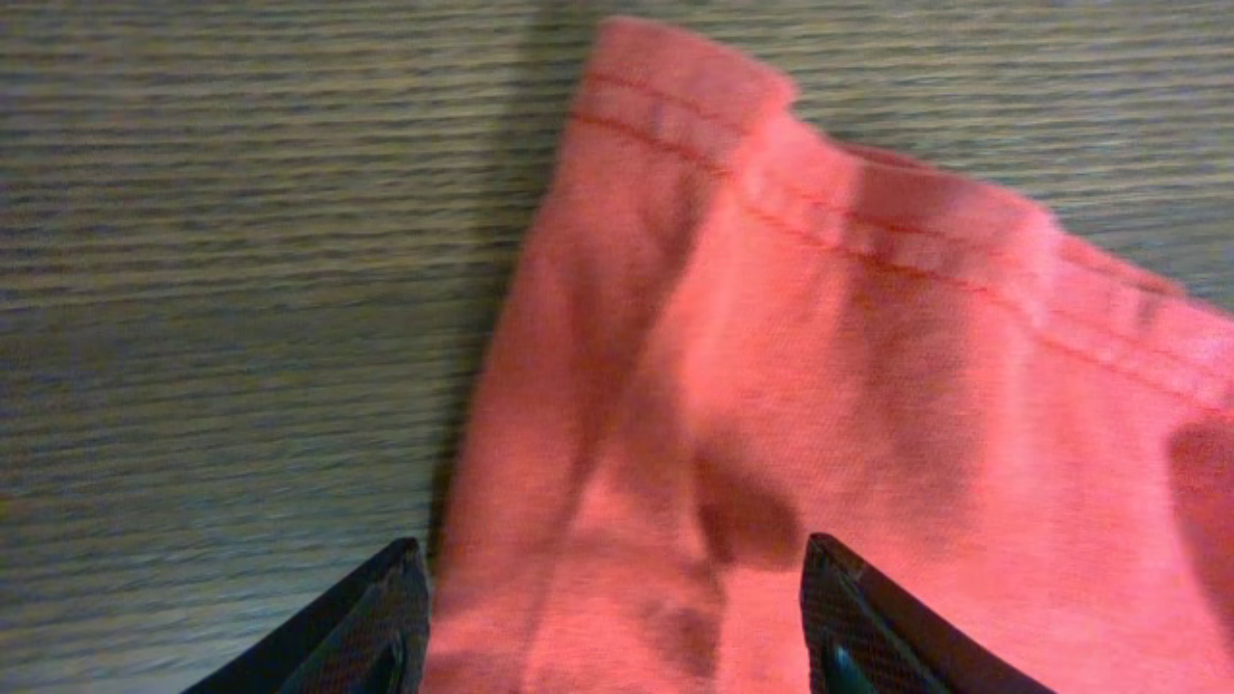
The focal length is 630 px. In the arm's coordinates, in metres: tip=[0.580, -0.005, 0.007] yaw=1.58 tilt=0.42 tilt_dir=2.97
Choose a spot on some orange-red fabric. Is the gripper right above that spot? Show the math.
Orange-red fabric: pixel (820, 346)
Where the gripper would land: (607, 537)
Error right in the picture ~ 0.036 m
Error up in the picture ~ 0.035 m
Picture right, in the arm's axes = (cos(yaw), sin(yaw)) = (cos(1.58), sin(1.58)) = (-0.009, 1.000)
Picture up, in the arm's axes = (-sin(yaw), cos(yaw)) = (-1.000, -0.009)
Move = error right * picture right + error up * picture up = 0.036 * (-0.009, 1.000) + 0.035 * (-1.000, -0.009) = (-0.035, 0.036) m
New position = tip + move = (0.580, -0.005) + (-0.035, 0.036) = (0.545, 0.031) m
Distance to move = sqrt((-0.035)**2 + 0.036**2) = 0.050 m
Lined up (within 0.02 m)? 0.050 >= 0.02, so no
